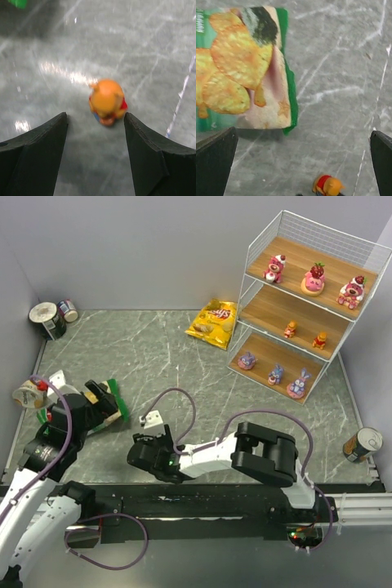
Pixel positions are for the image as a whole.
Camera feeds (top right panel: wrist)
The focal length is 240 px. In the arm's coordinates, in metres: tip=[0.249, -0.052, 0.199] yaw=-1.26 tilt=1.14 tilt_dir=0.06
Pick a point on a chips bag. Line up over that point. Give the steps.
Chips bag: at (203, 74)
Going straight down, the gripper lands at: (239, 142)
Error right in the image ≈ -0.056 m
Error up in the image ≈ 0.059 m
Image right, in the arm's axes = (cos(yaw), sin(yaw)) = (cos(-1.26), sin(-1.26)) = (0.306, -0.952)
Image up, in the arm's axes = (-sin(yaw), cos(yaw)) = (0.952, 0.306)
Move = error right × image right + error up × image up = -0.056 × (0.306, -0.952) + 0.059 × (0.952, 0.306) = (0.039, 0.071) m
New position = tip + move = (0.249, -0.052) + (0.039, 0.071) = (0.288, 0.019) m
Length of the move = √(0.039² + 0.071²) = 0.081 m
Lined up before the move (within 0.02 m)? 0.081 ≥ 0.02, so no
